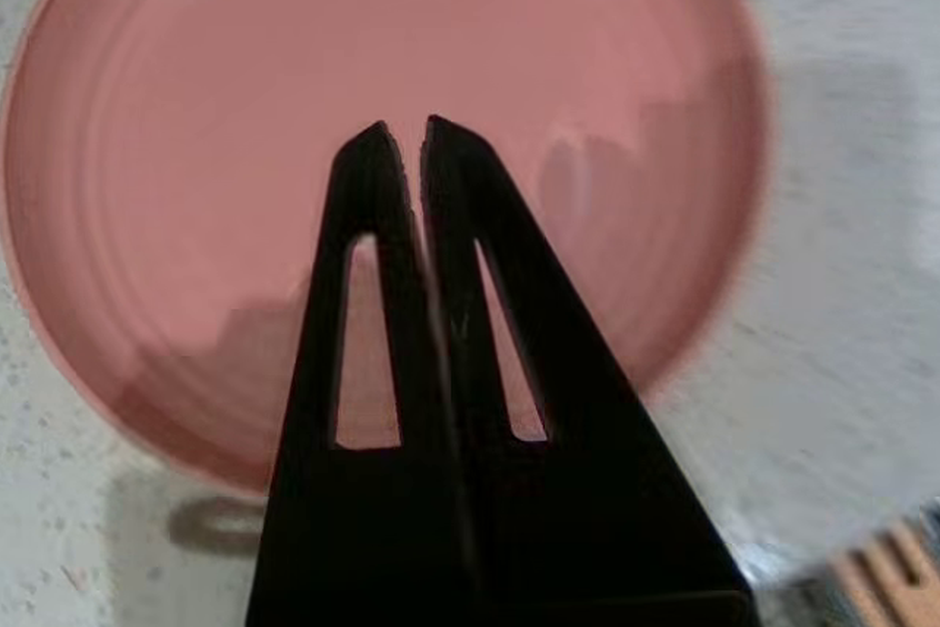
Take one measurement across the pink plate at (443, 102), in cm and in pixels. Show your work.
Real size ≈ 19.7 cm
Edge pixels: (0, 221), (750, 20)
Apparent size = √((750 − 0)² + (221 − 20)²) = 776 px
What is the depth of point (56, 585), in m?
0.24
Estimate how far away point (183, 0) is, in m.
0.28
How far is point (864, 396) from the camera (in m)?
0.23
